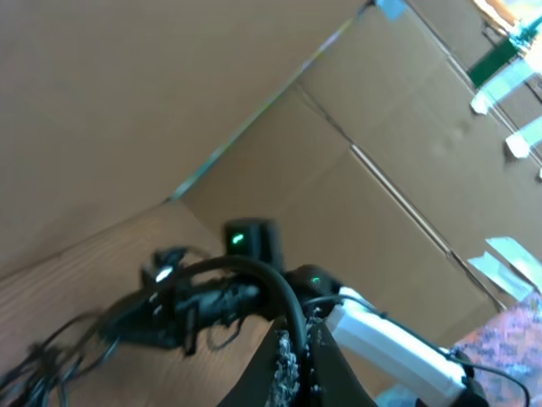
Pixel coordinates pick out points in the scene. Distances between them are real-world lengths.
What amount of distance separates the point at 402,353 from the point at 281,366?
410 millimetres

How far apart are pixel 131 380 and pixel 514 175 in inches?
35.46

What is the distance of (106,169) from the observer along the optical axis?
477 mm

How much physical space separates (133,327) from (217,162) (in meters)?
0.629

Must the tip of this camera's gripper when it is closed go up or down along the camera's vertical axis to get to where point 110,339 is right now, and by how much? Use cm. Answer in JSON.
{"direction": "down", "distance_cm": 11.2}

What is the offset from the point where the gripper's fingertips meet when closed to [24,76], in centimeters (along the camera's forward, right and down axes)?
(17.1, -17.6, -12.1)

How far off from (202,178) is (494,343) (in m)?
0.909

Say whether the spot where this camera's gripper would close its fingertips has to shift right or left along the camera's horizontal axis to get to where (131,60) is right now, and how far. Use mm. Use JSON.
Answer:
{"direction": "left", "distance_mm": 126}

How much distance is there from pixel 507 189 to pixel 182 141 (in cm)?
76.0

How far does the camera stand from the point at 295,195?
0.966 meters

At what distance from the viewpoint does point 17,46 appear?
24.3 cm

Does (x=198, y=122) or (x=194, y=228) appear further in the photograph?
(x=194, y=228)

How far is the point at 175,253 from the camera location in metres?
0.510

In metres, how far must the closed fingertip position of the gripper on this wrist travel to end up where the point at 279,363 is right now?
0.028

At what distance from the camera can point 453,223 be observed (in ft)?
2.923

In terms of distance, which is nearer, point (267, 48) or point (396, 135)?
point (267, 48)

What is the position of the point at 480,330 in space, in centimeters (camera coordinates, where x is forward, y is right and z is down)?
(94.4, 56.8, 34.5)

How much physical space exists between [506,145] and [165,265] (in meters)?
0.804

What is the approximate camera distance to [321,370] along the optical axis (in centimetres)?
6.4

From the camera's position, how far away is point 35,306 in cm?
52.9

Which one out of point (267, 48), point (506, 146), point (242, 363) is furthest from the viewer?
point (506, 146)

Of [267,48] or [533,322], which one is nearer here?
[267,48]

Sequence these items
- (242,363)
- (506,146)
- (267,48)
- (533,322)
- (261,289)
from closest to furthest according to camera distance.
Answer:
(261,289) < (267,48) < (242,363) < (506,146) < (533,322)

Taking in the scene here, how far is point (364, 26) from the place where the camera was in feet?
2.753

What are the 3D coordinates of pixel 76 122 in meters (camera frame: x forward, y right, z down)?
(0.350, -0.177, -0.074)

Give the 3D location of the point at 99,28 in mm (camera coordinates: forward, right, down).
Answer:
(275, -123, -126)

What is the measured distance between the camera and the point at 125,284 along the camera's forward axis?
26.56 inches
